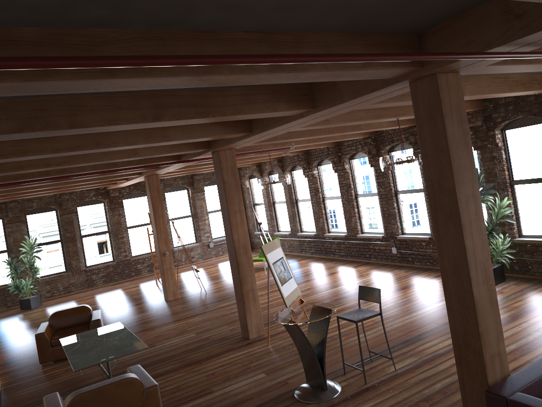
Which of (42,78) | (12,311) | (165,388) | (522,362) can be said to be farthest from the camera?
(12,311)

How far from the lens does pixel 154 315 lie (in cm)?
1024

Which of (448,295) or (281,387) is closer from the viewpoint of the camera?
(448,295)

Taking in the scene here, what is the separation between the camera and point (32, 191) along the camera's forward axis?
37.4ft

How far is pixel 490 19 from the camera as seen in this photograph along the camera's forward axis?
10.2ft

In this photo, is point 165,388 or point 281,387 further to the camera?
point 165,388

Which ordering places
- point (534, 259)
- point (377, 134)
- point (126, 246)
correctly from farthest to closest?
point (126, 246) → point (377, 134) → point (534, 259)

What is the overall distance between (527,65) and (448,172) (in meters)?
1.56

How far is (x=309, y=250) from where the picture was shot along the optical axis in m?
14.4

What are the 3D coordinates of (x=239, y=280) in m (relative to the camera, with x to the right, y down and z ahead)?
(-0.51, 1.59, 7.54)

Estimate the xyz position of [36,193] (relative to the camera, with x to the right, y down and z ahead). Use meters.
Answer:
(-6.38, 0.32, 12.78)

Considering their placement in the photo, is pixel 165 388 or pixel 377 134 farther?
pixel 377 134

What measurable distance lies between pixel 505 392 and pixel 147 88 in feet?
11.1

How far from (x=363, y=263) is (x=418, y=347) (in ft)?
19.2

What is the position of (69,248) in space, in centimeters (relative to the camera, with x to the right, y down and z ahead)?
(-638, 211, 1481)

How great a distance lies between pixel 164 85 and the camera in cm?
280

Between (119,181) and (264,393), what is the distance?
844 cm

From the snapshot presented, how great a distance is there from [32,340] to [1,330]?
2.06 m

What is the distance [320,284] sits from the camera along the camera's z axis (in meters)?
10.5

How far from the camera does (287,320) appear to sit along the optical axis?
5156 millimetres

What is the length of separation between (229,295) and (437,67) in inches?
331

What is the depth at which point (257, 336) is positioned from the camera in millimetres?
7604

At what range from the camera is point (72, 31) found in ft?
7.85
